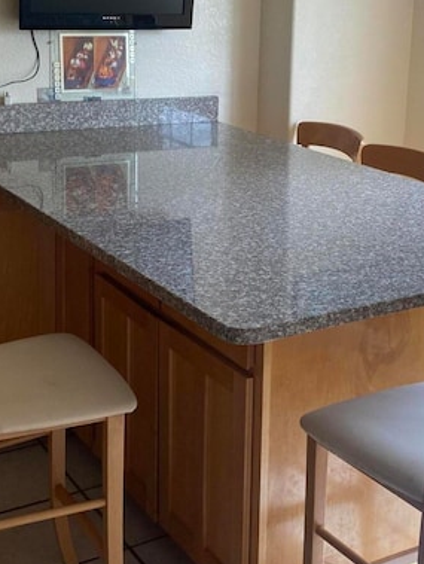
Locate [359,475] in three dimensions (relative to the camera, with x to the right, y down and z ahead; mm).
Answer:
(336, 436, 2183)

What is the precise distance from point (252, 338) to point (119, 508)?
2.29ft

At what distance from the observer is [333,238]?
2.12 m

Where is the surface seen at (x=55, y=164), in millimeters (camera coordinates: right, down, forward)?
(-466, -355, 2892)

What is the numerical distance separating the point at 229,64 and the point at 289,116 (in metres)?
0.32

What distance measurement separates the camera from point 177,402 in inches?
90.0

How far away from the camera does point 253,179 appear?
2.71 meters

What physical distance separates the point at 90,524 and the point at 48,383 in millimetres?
371

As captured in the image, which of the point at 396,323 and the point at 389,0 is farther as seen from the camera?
the point at 389,0

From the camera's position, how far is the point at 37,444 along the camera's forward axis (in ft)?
10.3

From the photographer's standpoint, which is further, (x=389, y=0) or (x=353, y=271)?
(x=389, y=0)

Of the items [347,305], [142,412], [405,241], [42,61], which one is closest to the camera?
[347,305]

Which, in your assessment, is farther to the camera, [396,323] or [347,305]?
[396,323]

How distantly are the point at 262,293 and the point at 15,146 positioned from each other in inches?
65.0

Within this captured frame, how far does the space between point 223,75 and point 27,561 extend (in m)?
2.04

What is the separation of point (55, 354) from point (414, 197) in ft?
3.35

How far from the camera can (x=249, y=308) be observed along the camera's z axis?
1.68 m

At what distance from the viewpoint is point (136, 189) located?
2.54m

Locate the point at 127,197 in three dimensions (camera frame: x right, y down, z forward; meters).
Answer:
(-0.22, -0.22, 2.46)

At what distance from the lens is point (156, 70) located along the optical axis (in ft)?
12.0

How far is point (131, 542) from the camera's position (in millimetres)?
2598

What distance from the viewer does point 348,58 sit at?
3810 millimetres

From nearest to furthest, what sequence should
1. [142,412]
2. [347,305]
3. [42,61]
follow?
1. [347,305]
2. [142,412]
3. [42,61]
